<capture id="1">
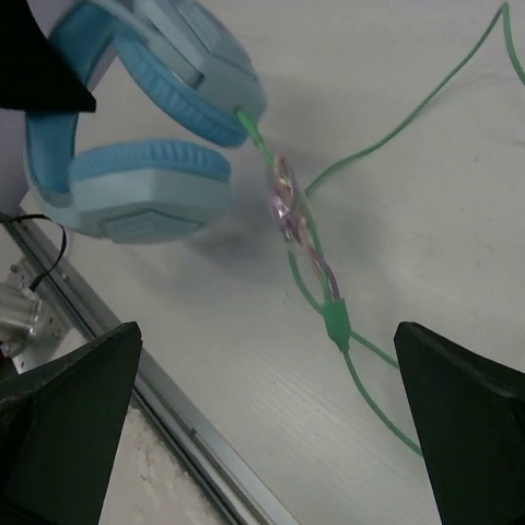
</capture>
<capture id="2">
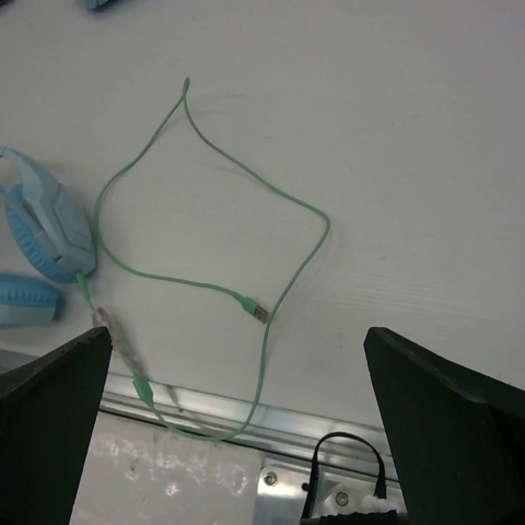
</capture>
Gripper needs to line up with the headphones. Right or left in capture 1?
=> Left.
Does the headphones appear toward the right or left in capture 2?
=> Left.
